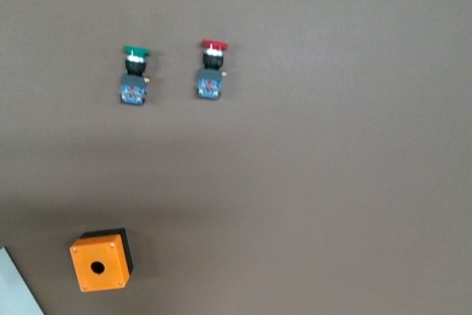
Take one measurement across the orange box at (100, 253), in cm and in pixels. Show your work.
Physical size ~ 9.3 cm
Endpoints: (98, 231), (105, 288)
Apparent size = sqrt((105 - 98)**2 + (288 - 231)**2) = 57 px
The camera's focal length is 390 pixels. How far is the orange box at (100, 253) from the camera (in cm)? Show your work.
Depth = focal length * physical size / apparent size = 390 * 9.3 / 57 = 63.6 cm
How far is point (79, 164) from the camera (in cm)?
61.7
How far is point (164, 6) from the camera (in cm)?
54.9
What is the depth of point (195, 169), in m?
0.618
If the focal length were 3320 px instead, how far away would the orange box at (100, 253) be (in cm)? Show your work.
Depth = focal length * physical size / apparent size = 3320 * 9.3 / 57 = 541.7 cm
